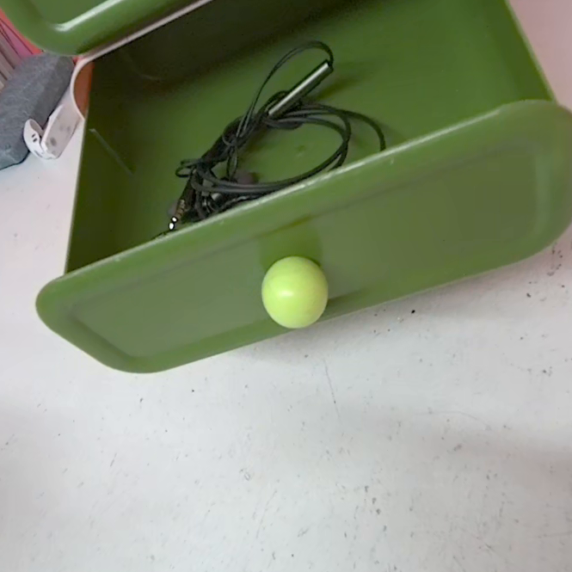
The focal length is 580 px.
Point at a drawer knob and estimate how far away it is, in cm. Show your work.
Position in the image: (293, 282)
Edges: (263, 296), (326, 287)
Size in the image = √((326 − 263)² + (296 − 287)²) = 64 px
Real size ≈ 2.4 cm
Distance from the camera = focal length × real size ÷ size in the image = 580 × 2.4 ÷ 64 = 21.8 cm
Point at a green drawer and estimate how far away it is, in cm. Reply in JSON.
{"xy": [431, 211], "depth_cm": 19.8}
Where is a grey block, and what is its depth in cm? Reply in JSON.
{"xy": [35, 89], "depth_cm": 66.4}
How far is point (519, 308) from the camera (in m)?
0.282
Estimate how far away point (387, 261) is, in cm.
21.7
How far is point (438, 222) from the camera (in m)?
0.201
